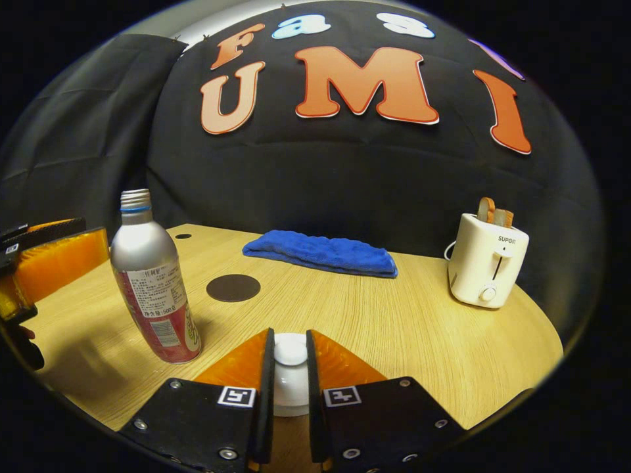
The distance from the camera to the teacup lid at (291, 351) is 11.8 cm.
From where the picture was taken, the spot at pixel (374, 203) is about 52.3 cm away.
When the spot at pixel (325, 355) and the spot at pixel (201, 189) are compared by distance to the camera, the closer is the spot at pixel (325, 355).
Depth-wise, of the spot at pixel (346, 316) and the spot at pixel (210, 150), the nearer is the spot at pixel (346, 316).
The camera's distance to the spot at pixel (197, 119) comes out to 57.6 cm.
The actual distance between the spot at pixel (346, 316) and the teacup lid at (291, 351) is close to 18.4 cm.
